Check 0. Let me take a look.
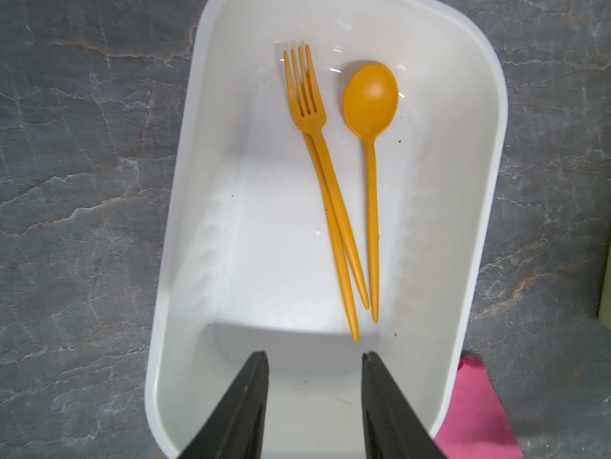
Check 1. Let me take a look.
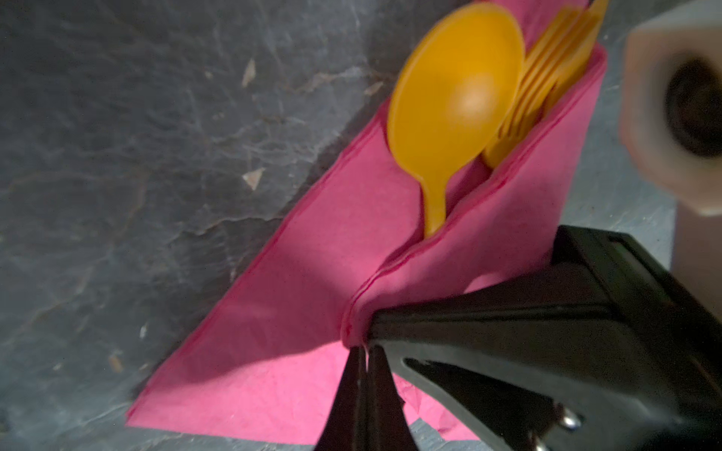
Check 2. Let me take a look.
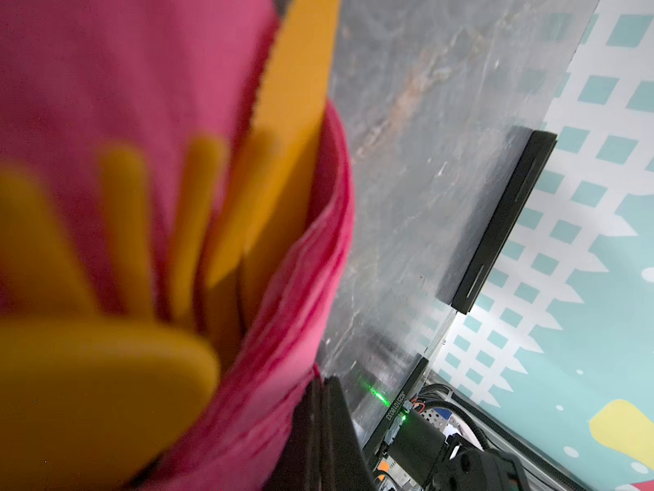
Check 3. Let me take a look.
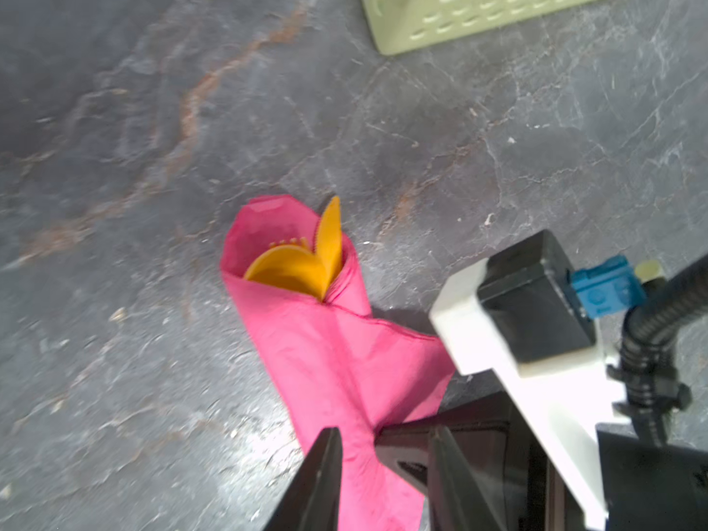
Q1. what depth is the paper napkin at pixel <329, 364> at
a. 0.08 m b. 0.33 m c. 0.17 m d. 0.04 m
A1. c

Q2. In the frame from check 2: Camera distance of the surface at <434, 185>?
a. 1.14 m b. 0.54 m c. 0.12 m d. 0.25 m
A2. c

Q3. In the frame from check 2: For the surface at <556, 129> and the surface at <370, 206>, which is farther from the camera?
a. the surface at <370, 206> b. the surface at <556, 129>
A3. b

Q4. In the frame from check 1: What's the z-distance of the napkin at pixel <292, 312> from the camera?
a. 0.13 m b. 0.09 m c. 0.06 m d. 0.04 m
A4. b

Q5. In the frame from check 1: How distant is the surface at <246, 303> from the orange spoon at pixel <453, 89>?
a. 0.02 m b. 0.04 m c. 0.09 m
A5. c

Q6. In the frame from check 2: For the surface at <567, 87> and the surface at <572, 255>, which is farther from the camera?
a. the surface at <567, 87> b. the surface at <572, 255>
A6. b

